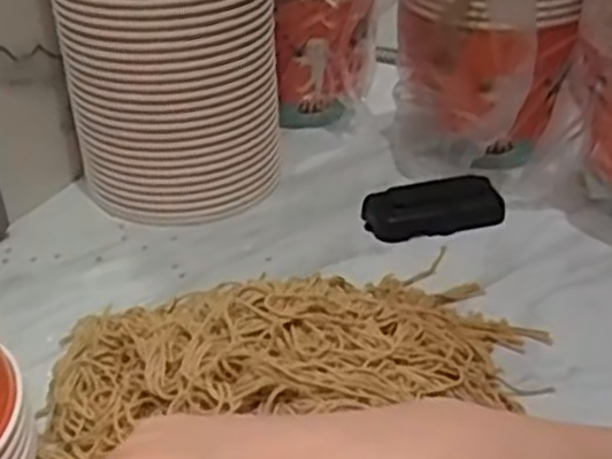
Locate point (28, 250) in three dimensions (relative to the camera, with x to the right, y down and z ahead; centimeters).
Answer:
(-21.2, 1.6, 65.6)

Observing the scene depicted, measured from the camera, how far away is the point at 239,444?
21.2cm

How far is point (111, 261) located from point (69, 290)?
0.132 ft

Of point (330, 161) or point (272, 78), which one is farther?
point (330, 161)

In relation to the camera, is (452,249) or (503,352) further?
(452,249)

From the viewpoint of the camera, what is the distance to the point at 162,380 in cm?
44.9

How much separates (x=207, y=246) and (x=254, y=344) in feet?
0.715

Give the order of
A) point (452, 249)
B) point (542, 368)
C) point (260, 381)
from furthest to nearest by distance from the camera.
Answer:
point (452, 249)
point (542, 368)
point (260, 381)

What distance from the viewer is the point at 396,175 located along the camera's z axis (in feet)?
2.385

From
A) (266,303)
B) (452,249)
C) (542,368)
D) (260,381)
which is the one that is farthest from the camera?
(452,249)

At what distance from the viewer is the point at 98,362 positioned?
0.502m

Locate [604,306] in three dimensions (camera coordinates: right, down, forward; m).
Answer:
(0.202, 0.052, 0.582)

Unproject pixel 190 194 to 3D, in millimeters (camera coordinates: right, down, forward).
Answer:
(-95, -28, 708)

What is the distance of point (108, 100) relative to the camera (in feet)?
2.204

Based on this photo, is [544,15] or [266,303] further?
[544,15]

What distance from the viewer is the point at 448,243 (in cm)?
64.7

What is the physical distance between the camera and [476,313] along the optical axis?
57.5cm

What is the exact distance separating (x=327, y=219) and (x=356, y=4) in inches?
7.87

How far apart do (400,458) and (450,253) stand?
0.435m

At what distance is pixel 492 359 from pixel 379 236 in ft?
0.536

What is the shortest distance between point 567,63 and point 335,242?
0.775 feet

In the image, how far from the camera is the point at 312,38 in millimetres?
761

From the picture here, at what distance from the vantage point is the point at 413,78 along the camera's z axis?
729 millimetres
